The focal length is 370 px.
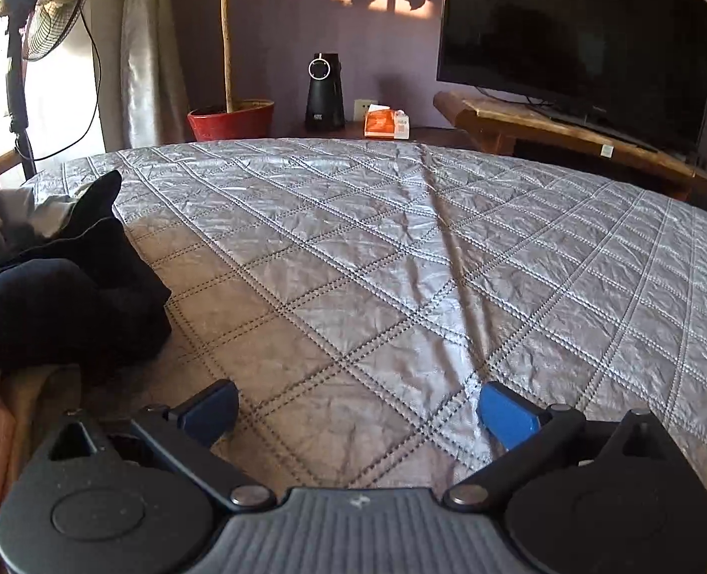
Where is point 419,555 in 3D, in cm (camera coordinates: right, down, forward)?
(0.9, 3.9, 4.3)

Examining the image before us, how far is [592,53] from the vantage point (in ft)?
2.518

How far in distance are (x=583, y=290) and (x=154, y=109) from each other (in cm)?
115.0

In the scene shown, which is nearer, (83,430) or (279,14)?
(83,430)

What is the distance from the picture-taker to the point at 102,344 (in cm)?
14.6

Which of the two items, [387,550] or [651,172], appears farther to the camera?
[651,172]

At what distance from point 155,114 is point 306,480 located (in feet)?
3.747

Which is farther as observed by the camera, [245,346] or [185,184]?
[185,184]

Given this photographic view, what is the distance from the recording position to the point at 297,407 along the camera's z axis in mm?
144

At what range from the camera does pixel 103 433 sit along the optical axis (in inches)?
2.66

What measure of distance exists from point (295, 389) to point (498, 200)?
260 millimetres

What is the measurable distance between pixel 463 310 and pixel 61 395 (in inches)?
8.09

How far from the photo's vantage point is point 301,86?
1184 millimetres

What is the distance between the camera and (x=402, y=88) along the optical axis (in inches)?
46.14

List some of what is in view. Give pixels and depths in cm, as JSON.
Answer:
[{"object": "clothes", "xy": [63, 290], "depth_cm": 12.5}]

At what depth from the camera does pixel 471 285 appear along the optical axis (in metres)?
0.208

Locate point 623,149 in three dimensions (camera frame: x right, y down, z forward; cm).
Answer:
(76.9, -39.9, 79.6)

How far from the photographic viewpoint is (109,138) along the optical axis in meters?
0.900
